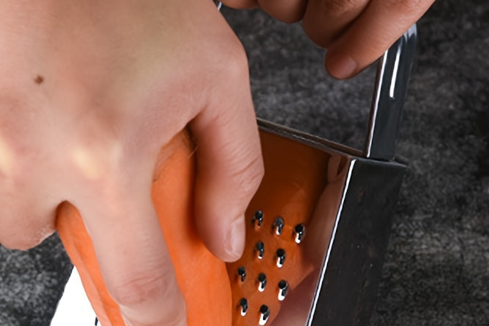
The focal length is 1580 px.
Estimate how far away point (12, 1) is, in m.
0.339
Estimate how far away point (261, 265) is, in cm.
50.1
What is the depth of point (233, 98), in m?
0.363
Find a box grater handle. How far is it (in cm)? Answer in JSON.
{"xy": [390, 97], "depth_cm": 48.7}
